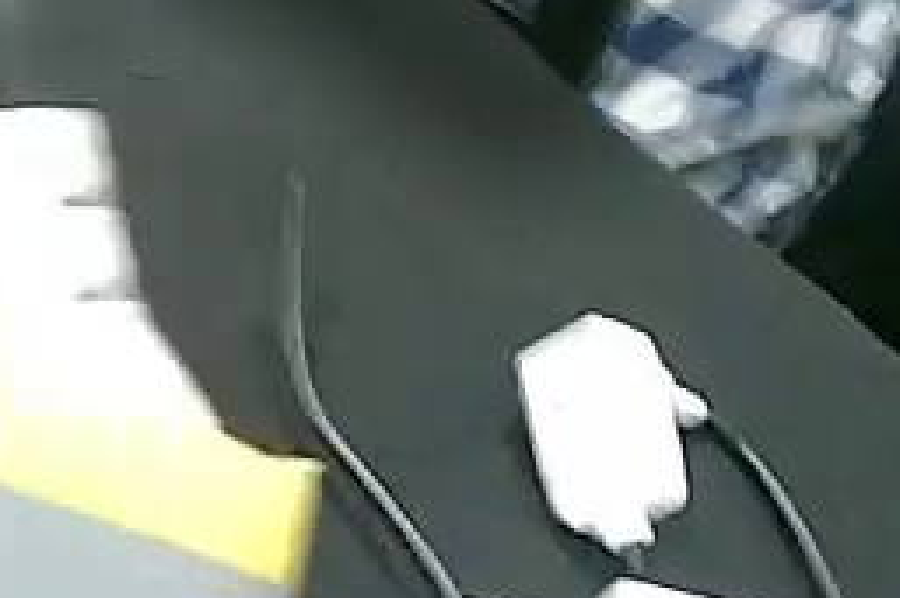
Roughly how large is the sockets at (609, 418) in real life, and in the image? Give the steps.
Actual size ~ 5.2 cm
Endpoints: (564, 328), (661, 521)
Apparent size = sqrt((661 - 564)**2 + (521 - 328)**2) = 216 px
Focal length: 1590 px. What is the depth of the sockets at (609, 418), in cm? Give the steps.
Distance from the camera = focal length * actual size / apparent size = 1590 * 5.2 / 216 = 38.3 cm
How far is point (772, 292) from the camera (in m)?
0.434
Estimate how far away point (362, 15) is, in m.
0.444
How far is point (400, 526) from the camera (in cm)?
34.5
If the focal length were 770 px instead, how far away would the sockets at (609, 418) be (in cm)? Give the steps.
Distance from the camera = focal length * actual size / apparent size = 770 * 5.2 / 216 = 18.5 cm
